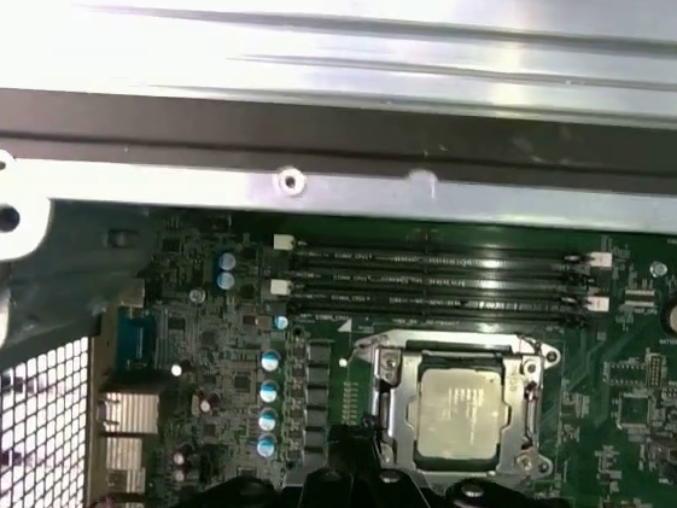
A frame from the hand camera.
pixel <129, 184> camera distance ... 82 millimeters
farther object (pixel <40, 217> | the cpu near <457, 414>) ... the cpu near <457, 414>
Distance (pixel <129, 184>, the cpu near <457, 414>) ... 199 millimeters
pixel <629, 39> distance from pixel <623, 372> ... 175 millimeters
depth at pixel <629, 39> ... 259 millimeters
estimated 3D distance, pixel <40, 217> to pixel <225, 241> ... 149 millimeters
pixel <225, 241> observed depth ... 232 millimeters
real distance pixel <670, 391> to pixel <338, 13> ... 259 millimeters
